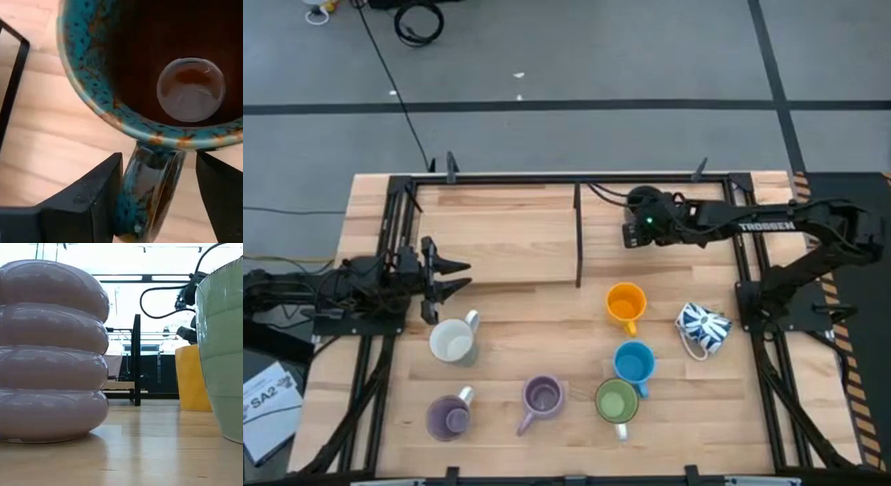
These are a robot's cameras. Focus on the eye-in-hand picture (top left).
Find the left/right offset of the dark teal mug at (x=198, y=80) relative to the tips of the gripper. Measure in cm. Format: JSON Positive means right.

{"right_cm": 2.8}

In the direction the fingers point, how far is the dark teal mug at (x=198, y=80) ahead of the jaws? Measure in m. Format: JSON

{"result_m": 0.055}

